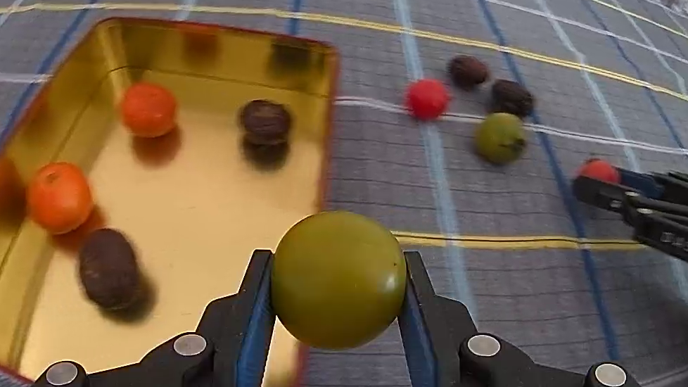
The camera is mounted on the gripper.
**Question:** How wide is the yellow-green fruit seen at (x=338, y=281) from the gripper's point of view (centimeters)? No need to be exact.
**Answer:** about 3 cm

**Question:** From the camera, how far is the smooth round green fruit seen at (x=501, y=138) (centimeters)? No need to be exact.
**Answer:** about 28 cm

